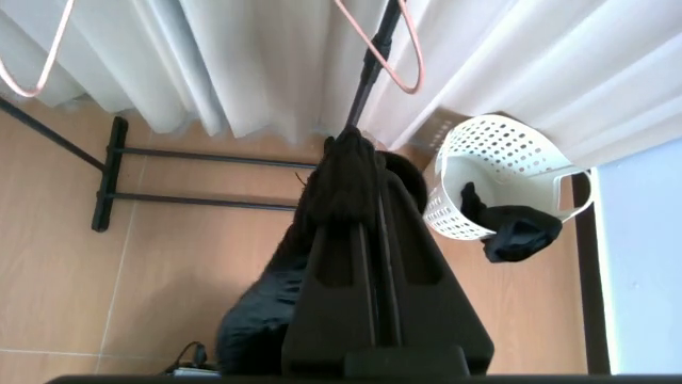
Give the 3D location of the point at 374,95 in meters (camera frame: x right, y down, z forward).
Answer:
(0.113, -0.292, 1.058)

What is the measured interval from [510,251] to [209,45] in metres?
1.003

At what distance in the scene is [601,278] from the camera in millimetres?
1253

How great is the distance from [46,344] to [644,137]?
6.447ft

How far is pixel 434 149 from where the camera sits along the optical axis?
1349mm

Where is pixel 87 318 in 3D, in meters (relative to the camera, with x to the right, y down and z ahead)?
(-0.795, 0.405, 1.094)

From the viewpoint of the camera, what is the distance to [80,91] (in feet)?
3.918

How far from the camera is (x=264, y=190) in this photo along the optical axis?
1.268 meters

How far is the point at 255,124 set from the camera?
123.1 centimetres

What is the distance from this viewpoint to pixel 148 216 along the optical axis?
1197 millimetres

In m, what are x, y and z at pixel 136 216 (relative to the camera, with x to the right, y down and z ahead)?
(-0.693, 0.086, 1.192)

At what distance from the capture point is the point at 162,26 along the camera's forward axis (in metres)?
0.707

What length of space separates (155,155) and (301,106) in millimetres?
593

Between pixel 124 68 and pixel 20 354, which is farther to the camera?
pixel 20 354

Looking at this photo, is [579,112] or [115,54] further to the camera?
[579,112]

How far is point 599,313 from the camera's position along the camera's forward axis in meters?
1.242

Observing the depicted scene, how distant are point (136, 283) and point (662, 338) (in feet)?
5.433

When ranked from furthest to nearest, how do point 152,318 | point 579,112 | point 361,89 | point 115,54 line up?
1. point 152,318
2. point 579,112
3. point 115,54
4. point 361,89

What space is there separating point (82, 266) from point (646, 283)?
1.831 meters

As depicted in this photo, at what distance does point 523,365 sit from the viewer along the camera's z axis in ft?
4.037

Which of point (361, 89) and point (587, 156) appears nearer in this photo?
point (361, 89)

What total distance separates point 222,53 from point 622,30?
0.843 metres

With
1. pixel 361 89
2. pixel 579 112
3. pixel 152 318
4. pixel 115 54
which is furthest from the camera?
pixel 152 318
